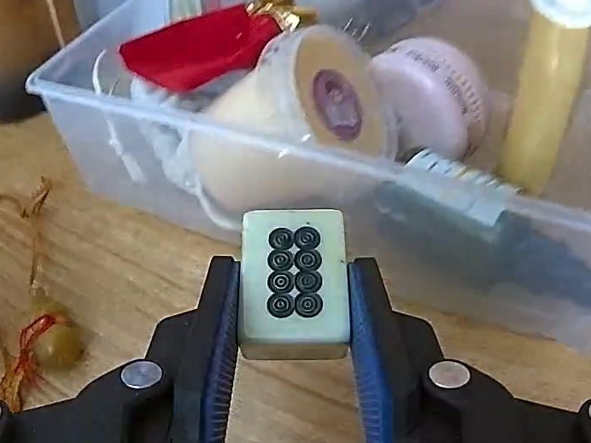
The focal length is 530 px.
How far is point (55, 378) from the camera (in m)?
0.18
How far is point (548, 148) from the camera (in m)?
0.18
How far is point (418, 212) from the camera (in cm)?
16.1
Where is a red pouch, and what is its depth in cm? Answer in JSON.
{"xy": [203, 44], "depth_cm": 25.2}
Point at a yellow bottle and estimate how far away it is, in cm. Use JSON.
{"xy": [549, 83], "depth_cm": 16.6}
